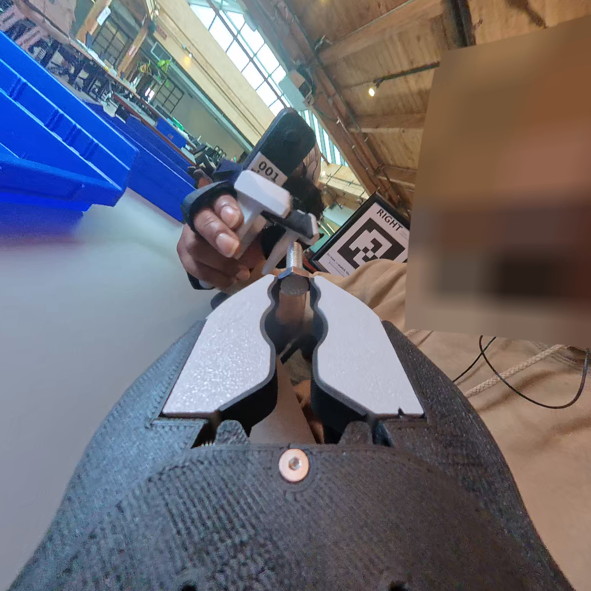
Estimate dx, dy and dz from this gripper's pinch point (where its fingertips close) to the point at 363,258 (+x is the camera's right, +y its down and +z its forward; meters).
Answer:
(0.223, -0.111, 0.661)

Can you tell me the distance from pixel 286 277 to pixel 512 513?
11.0 cm

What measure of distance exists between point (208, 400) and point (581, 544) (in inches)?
10.63

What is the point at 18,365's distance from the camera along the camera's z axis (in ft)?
0.458

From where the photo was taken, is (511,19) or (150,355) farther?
(511,19)

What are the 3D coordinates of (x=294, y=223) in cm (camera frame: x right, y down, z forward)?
(-0.1, -5.1, 17.6)

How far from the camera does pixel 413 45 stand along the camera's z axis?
289.3 cm

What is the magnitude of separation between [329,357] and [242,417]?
0.031m

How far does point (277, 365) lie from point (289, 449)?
1.069 ft

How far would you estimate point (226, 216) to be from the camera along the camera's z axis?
170 millimetres

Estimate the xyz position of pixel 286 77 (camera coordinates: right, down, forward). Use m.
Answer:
(-0.144, -3.454, 3.927)

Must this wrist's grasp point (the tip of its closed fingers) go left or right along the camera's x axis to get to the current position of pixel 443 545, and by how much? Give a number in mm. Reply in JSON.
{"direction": "right", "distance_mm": 25}

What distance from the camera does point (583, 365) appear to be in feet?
0.702

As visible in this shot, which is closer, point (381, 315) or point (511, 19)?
point (381, 315)

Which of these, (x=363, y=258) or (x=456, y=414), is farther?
(x=363, y=258)

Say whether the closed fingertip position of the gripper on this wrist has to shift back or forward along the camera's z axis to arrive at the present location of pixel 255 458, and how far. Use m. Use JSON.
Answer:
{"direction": "back", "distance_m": 0.094}

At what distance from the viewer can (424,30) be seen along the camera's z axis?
2.689m

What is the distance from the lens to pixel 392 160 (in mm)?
4981

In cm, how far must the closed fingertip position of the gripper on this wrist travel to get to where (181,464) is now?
10.6

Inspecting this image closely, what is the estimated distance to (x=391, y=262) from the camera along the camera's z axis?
1.439 feet

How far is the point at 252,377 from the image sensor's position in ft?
0.238

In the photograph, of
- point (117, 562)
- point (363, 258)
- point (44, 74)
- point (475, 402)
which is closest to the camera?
point (117, 562)

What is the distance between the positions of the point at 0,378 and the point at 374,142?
5878 millimetres

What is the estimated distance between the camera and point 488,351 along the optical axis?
26.6 centimetres

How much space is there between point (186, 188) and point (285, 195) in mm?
608

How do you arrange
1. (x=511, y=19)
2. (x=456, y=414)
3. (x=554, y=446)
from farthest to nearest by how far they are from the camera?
(x=511, y=19)
(x=554, y=446)
(x=456, y=414)

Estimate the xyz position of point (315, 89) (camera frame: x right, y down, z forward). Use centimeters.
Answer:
(34.0, -353.0, 424.0)
